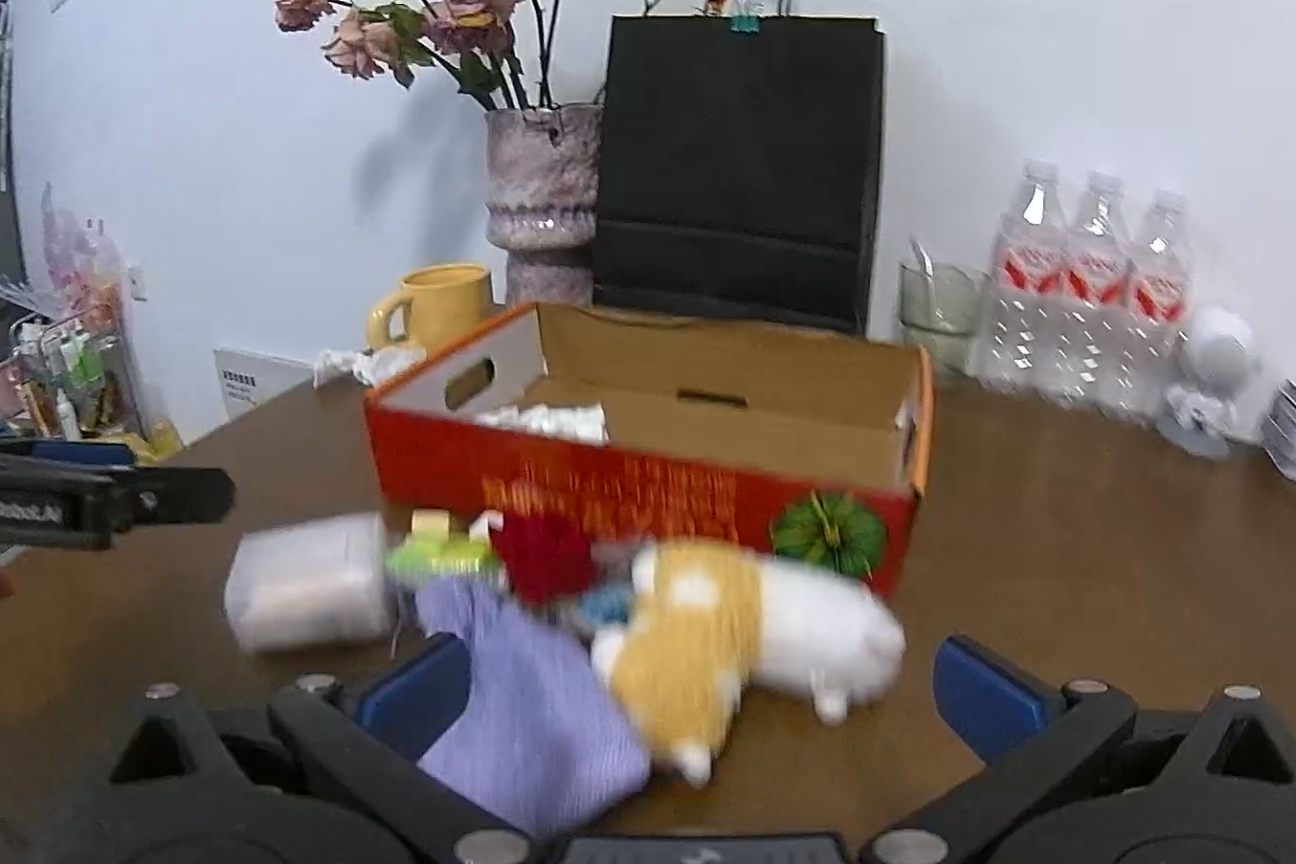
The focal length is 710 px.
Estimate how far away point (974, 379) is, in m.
0.657
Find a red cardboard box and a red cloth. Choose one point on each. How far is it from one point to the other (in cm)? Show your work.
Red cardboard box: at (785, 440), depth ≈ 53.2 cm
Red cloth: at (546, 552), depth ≈ 32.6 cm
Gap in the image plane ≈ 14.7 cm
Depth gap = 53.2 - 32.6 = 20.6 cm
Distance = sqrt(gap in the image plane^2 + depth gap^2) = sqrt(14.7^2 + 20.6^2) = 25.3 cm
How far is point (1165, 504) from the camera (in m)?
0.469
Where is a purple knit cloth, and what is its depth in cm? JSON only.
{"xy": [540, 746], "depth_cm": 23.7}
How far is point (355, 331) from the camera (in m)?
1.002
